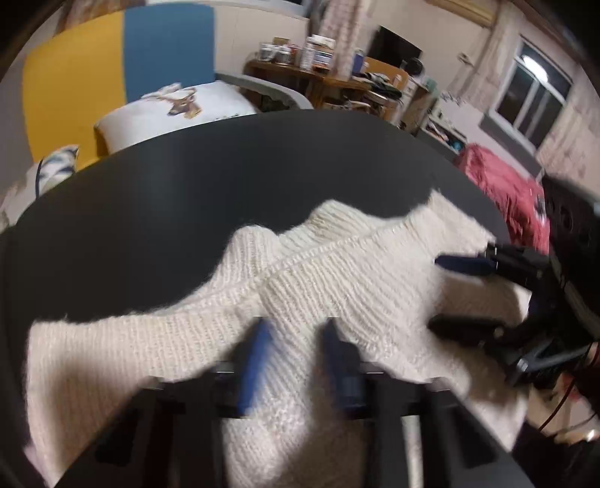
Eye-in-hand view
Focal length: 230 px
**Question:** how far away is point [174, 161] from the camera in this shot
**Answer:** About 0.248 metres

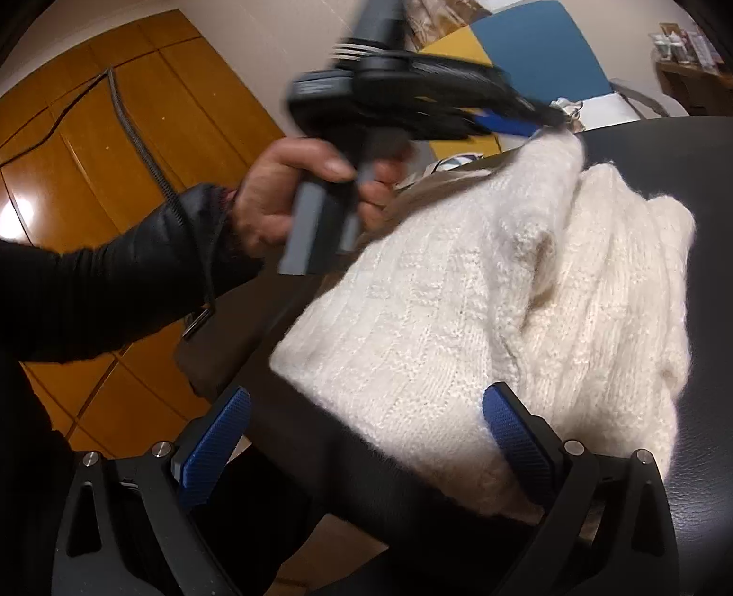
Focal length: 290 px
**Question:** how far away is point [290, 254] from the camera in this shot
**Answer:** About 0.195 metres

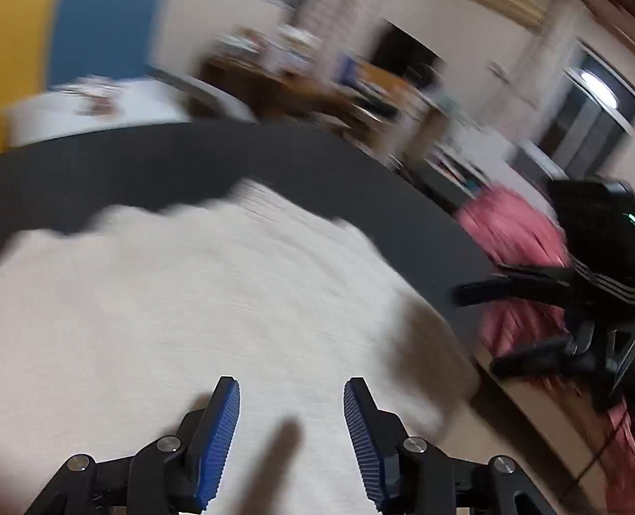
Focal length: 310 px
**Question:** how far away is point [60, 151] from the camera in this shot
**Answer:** About 0.291 metres

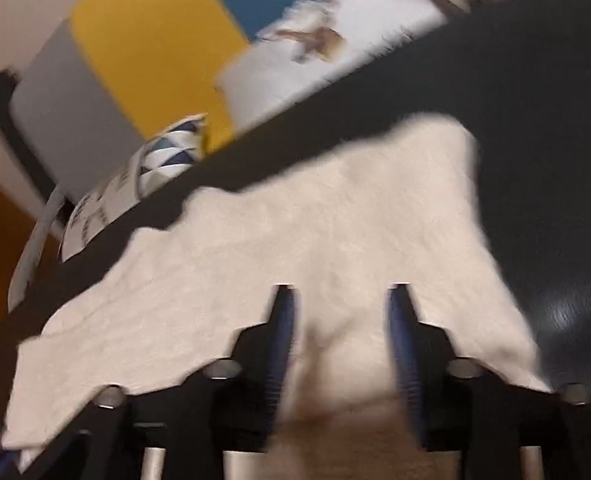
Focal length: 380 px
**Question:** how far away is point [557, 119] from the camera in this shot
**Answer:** About 0.183 metres

